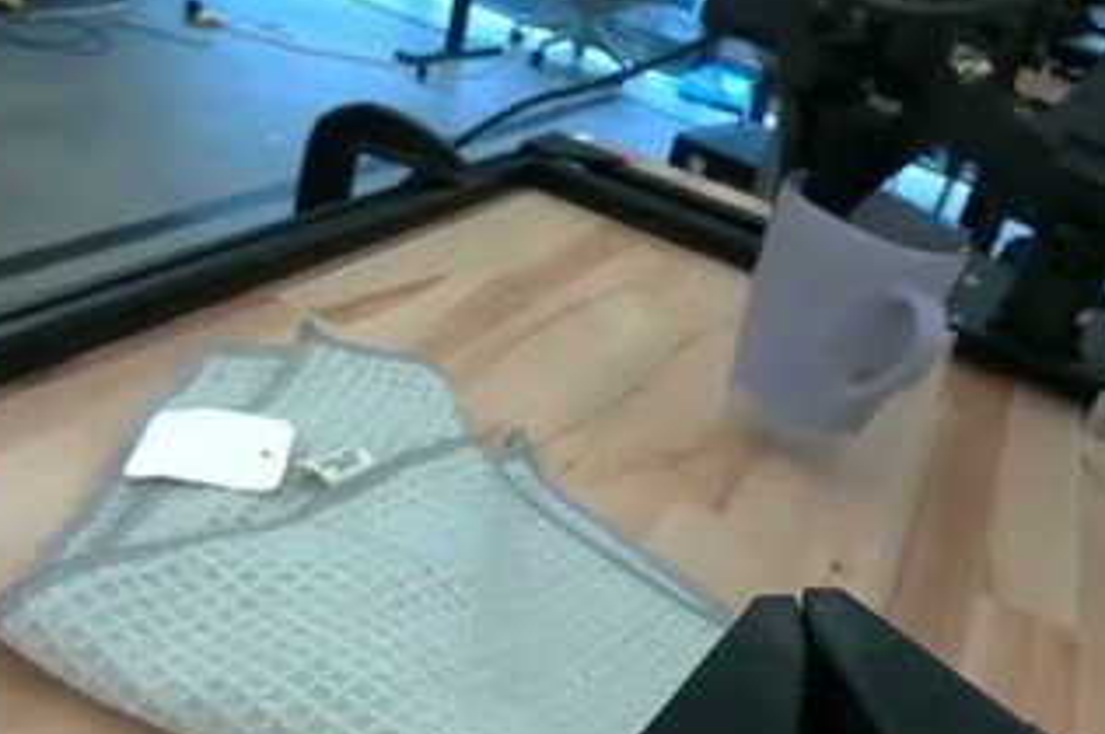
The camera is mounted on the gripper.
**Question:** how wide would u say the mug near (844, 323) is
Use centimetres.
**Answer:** It's about 9.0 centimetres across.

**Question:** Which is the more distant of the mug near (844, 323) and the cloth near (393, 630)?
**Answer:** The mug is the farther one.

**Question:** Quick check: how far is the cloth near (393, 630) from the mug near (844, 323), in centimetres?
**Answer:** I'd say 25.9 centimetres.

